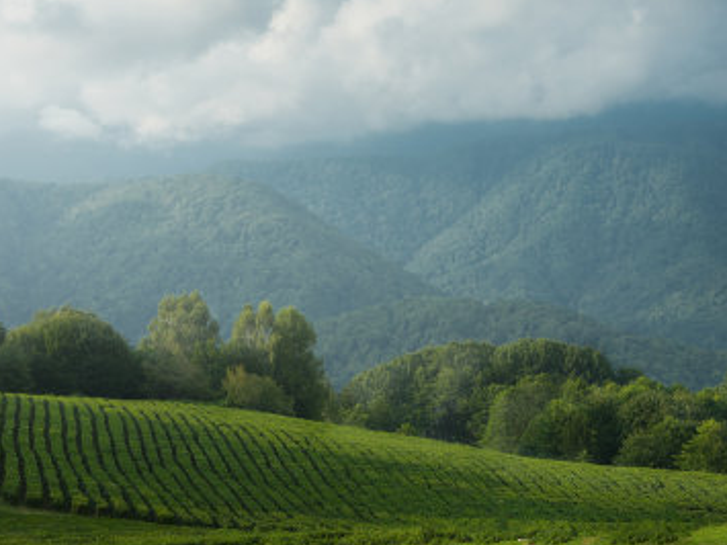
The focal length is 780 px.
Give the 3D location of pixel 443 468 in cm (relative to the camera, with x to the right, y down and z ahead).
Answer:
(797, 1962, 8032)

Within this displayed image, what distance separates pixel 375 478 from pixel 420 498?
697cm

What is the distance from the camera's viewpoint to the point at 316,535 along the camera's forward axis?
40.6 metres

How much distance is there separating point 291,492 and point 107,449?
1899 centimetres

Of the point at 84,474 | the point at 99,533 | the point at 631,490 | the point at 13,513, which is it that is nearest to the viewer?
the point at 99,533

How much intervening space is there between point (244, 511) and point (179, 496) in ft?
18.6

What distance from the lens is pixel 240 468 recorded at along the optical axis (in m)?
71.9

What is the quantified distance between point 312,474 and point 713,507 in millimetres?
35428

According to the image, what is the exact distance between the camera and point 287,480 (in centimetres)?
6983

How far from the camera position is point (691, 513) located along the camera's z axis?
66837mm

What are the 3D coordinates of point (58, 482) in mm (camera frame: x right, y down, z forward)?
(-23160, 15820, 59458)

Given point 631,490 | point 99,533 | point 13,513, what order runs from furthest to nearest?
point 631,490
point 13,513
point 99,533

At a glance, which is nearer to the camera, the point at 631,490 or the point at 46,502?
the point at 46,502

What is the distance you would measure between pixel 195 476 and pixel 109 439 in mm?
13663

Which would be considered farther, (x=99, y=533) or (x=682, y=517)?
(x=682, y=517)

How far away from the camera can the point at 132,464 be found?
68.8m

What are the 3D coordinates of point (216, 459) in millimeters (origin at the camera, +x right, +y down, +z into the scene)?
(-13865, 17424, 73700)

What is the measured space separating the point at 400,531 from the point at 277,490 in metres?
27.0

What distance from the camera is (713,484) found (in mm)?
81481

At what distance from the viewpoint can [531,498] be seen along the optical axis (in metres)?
70.2

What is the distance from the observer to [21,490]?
5677cm

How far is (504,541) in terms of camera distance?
37133 millimetres

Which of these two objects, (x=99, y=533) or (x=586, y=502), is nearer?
(x=99, y=533)
